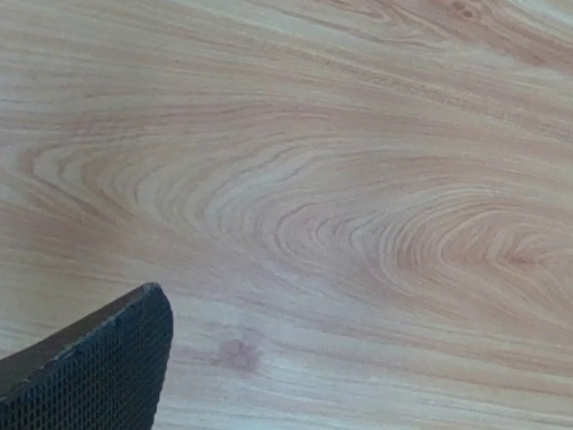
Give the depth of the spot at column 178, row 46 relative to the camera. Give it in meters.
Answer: I'd say 0.292 m.
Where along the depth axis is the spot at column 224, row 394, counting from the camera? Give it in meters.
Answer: That's 0.299 m.
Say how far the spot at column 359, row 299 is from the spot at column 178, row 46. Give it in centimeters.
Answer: Close to 11.6 cm.
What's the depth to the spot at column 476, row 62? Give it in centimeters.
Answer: The spot at column 476, row 62 sits about 33.2 cm away.
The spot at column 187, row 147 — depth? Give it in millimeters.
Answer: Looks like 294 mm.
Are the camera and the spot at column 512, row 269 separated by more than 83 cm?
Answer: Nope.
